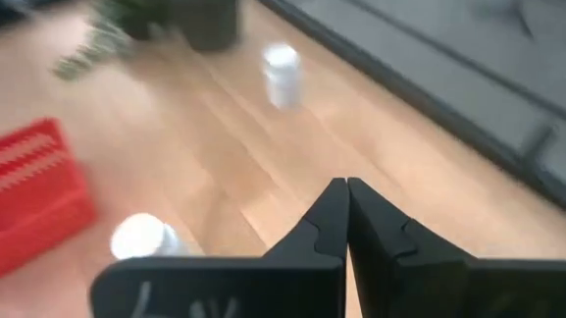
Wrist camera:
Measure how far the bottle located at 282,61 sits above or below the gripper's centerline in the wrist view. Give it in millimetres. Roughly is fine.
14 mm up
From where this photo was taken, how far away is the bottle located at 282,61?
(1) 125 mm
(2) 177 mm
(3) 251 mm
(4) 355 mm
(4) 355 mm
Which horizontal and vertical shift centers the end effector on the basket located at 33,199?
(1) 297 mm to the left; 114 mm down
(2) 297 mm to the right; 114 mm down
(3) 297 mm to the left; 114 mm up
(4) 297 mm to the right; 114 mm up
(1) 297 mm to the left; 114 mm down
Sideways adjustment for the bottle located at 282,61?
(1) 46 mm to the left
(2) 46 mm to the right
(1) 46 mm to the left
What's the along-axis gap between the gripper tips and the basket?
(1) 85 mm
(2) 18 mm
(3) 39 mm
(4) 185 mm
(4) 185 mm
